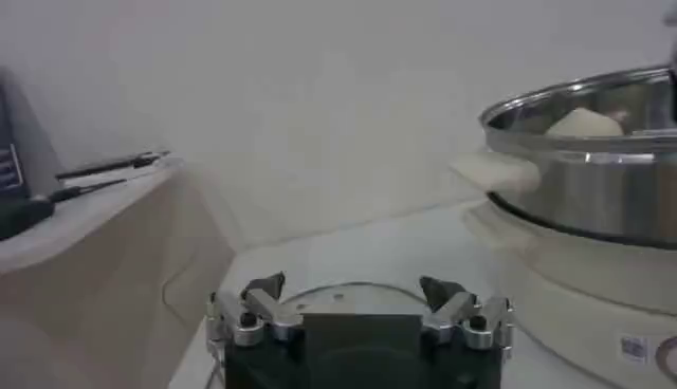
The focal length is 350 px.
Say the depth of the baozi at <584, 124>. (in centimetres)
36.9 cm
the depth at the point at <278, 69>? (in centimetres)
60.8 cm
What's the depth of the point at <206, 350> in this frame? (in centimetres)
46.6 cm
